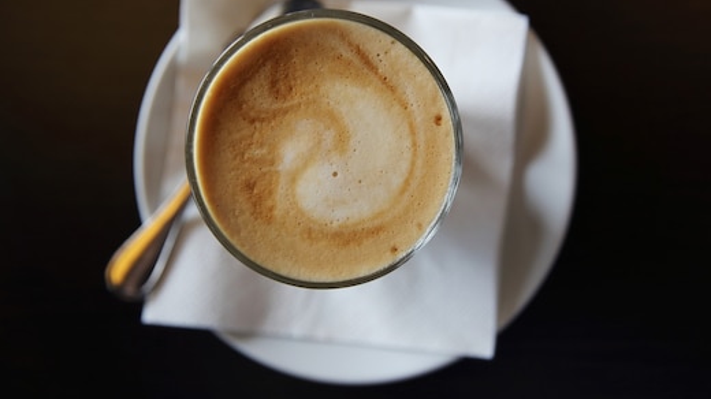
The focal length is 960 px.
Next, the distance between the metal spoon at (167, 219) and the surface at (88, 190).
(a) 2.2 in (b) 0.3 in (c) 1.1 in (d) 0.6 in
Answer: a
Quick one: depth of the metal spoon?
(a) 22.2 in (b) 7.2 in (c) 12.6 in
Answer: c
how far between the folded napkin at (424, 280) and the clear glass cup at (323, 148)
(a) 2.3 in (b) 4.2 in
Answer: a
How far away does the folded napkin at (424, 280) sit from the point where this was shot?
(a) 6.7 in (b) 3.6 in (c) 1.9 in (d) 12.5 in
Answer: d
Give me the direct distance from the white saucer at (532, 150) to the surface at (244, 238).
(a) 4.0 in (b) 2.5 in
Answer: a
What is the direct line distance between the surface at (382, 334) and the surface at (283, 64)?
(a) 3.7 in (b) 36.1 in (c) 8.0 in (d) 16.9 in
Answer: a
